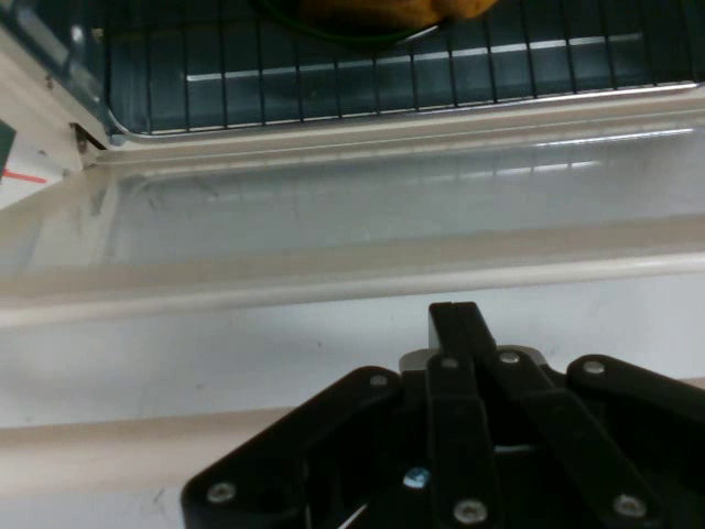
Between the point at (640, 44) and the point at (576, 413), the one more in the foreground is the point at (576, 413).
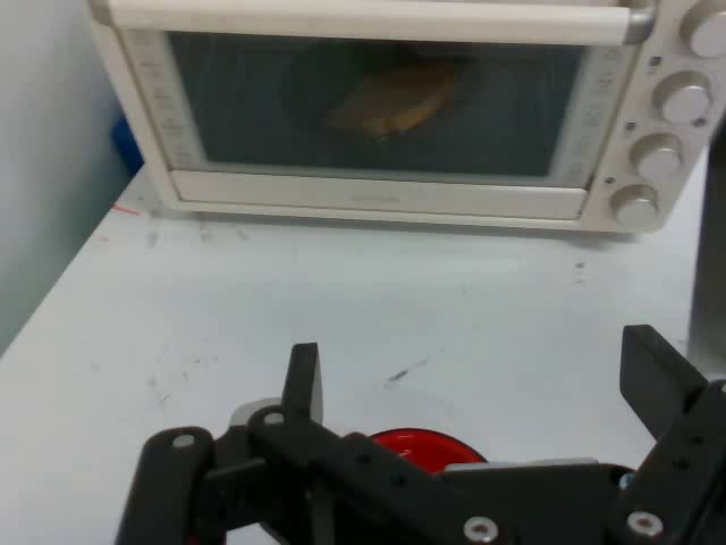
Between the point at (74, 152) and the point at (564, 196), the one more in the foreground is the point at (564, 196).
